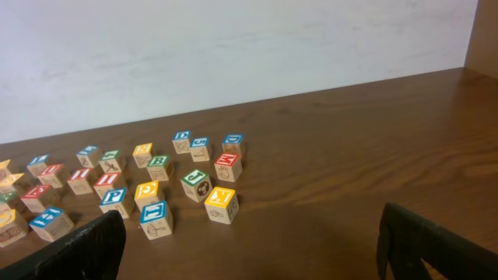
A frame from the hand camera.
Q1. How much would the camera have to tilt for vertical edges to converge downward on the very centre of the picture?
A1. 59°

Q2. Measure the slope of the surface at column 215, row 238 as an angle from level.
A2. 0°

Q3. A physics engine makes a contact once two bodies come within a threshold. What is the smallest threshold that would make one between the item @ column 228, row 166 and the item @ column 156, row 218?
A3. 3.5 inches

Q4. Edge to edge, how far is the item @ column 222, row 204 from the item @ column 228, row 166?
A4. 1.8 inches

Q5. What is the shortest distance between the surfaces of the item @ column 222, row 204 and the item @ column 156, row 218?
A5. 1.6 inches

